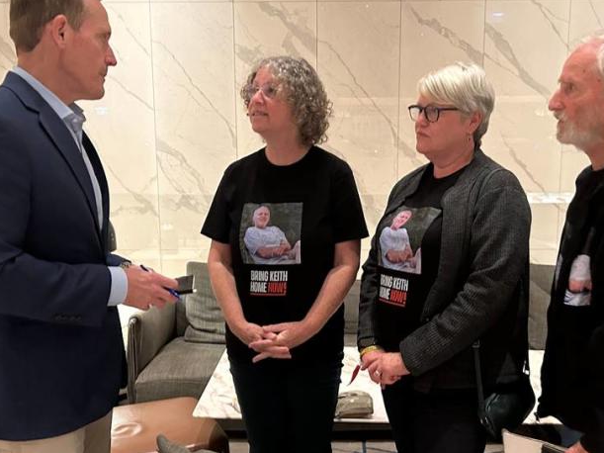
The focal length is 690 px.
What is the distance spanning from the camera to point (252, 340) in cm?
214

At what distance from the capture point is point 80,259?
1.56 m

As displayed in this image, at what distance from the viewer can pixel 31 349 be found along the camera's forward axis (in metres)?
1.52

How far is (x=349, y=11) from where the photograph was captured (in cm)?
497

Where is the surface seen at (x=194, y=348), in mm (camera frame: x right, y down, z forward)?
(-631, 716, 4048)

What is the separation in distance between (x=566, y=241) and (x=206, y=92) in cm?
387

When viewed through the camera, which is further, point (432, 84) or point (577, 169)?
point (577, 169)

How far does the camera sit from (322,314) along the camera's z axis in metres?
2.12

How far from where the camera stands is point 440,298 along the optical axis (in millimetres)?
1837

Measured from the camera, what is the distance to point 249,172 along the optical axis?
2231 millimetres

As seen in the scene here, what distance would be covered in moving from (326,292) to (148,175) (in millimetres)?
3389

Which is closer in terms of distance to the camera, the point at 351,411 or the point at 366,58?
the point at 351,411

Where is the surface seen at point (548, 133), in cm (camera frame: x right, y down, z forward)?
(178, -67, 503)

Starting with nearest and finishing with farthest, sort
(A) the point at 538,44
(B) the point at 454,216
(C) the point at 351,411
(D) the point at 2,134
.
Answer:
(D) the point at 2,134, (B) the point at 454,216, (C) the point at 351,411, (A) the point at 538,44

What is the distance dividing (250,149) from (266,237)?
121 inches

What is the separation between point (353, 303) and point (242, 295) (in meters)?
2.06

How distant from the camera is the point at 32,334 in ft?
4.98

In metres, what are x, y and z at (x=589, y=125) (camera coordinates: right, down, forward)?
(0.64, -0.23, 1.56)

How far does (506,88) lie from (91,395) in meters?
4.14

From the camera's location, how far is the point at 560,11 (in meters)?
4.91

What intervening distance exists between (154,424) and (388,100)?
3.08m

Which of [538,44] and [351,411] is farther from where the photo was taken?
[538,44]

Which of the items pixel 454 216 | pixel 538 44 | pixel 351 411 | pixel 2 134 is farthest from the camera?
pixel 538 44
